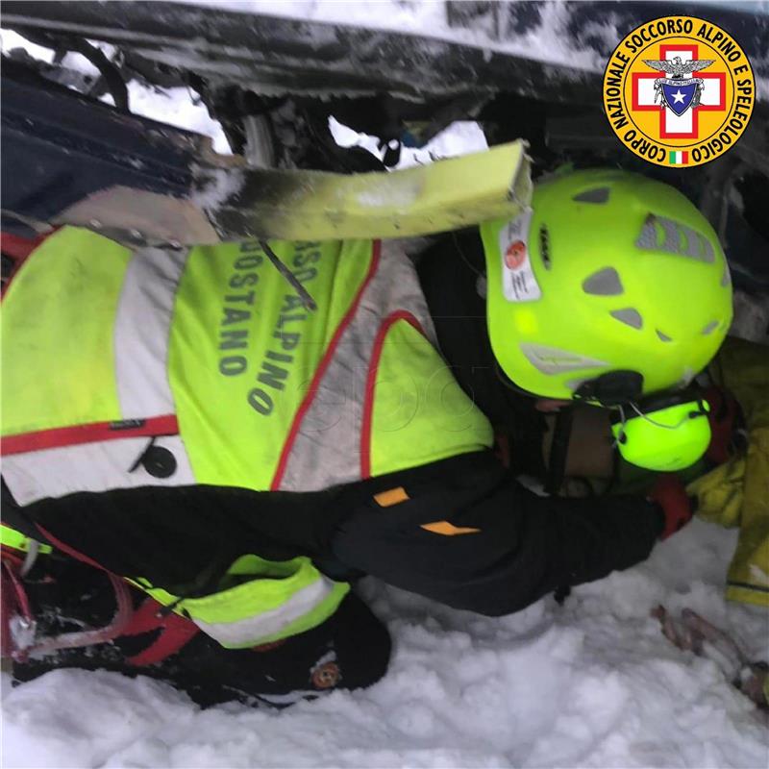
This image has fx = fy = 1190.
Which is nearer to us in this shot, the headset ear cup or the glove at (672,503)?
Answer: Closer: the headset ear cup
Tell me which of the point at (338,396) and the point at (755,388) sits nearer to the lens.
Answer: The closer one is the point at (338,396).
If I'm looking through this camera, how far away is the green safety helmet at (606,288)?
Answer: Somewhere near 1.17 metres.
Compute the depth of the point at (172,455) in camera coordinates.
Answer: The camera is 1.21 metres from the point at (172,455).
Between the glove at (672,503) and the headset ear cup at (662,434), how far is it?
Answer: Just about 0.22 metres.
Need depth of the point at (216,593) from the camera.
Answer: I'd say 1.32 metres.
